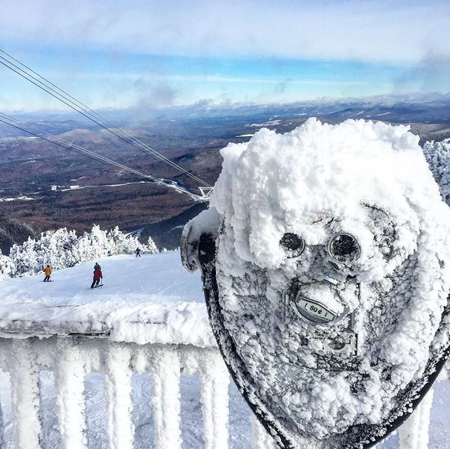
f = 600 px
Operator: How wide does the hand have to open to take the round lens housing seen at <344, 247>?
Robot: 45mm
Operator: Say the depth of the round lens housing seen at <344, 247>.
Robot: 813mm
